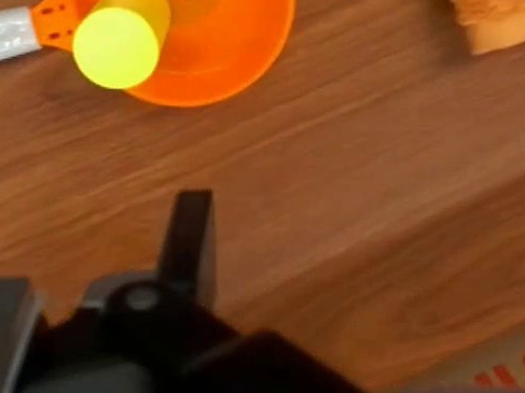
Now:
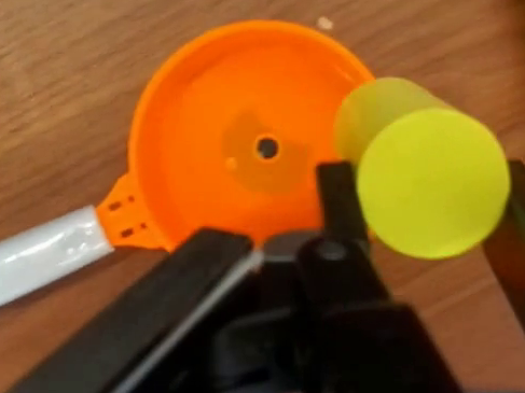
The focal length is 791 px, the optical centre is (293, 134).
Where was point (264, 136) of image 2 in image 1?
out of view
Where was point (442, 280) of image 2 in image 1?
[320, 99]
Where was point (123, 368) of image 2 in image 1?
on the gripper
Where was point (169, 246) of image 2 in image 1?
hidden
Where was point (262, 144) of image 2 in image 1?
out of view
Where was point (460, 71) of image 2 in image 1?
out of view
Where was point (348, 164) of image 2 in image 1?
moved
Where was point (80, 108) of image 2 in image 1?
out of view
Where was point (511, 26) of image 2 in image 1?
out of view
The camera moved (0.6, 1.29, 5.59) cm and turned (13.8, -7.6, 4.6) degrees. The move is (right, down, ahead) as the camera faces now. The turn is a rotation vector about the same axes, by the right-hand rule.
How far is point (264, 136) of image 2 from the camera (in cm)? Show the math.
Same point in image 1: out of view, so can't triangulate
Depth ≈ 28.0 cm
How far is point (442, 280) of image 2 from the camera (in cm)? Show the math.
Same point in image 1: (320, 99)
Lens distortion: small
Corrected for the turn = (320, 99) rotated by (-13.8, 7.6, -4.6) degrees = (433, 286)
Disparity in x = 433 - 442 = -9 px, too small to triangulate
Depth ≈ 29.7 cm
